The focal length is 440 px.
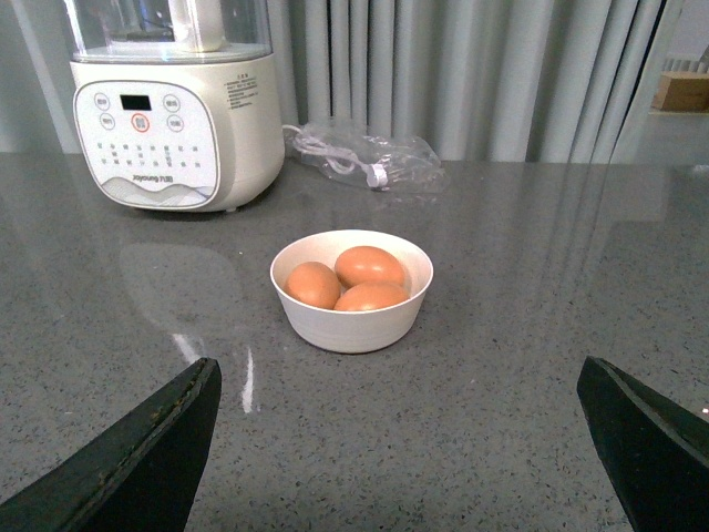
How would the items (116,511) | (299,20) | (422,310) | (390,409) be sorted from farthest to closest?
1. (299,20)
2. (422,310)
3. (390,409)
4. (116,511)

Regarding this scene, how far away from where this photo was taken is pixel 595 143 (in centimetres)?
70.3

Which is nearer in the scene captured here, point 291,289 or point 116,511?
point 116,511

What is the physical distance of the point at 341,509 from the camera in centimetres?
21.5

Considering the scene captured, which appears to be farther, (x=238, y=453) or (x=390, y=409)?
(x=390, y=409)

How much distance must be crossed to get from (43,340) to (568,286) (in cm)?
42.7

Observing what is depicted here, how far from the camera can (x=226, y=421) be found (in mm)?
260

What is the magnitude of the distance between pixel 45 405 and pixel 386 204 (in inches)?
15.77

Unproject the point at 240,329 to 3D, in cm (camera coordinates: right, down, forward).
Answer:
(-8.7, 4.4, 33.5)

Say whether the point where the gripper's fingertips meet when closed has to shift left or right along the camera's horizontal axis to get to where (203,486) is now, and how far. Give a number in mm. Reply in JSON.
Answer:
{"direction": "left", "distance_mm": 86}

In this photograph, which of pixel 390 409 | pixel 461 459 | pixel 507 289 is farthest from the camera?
pixel 507 289

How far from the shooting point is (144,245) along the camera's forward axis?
455 mm

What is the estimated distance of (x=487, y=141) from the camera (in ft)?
2.393

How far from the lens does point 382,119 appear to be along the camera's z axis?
2.268 ft

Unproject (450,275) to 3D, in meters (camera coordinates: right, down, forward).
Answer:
(0.087, 0.004, 0.406)

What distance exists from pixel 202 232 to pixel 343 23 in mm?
367

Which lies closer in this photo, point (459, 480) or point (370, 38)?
point (459, 480)

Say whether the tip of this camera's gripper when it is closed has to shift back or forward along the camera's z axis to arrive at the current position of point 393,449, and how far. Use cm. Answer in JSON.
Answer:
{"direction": "forward", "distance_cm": 14.4}

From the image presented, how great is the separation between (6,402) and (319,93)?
1.836 feet

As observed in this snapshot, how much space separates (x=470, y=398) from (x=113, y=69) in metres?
0.433

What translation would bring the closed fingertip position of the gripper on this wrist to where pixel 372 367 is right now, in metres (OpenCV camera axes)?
(0.004, 0.043, 0.200)

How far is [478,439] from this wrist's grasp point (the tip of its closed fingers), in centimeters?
17.8

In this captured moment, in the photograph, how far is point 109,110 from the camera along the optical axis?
0.434 metres

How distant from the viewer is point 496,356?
31.0 centimetres

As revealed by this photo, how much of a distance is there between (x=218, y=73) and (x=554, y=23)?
48.7cm

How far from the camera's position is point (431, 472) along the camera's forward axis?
9.12 inches

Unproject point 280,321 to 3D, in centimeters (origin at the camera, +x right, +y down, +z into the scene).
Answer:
(-5.8, 3.9, 34.3)
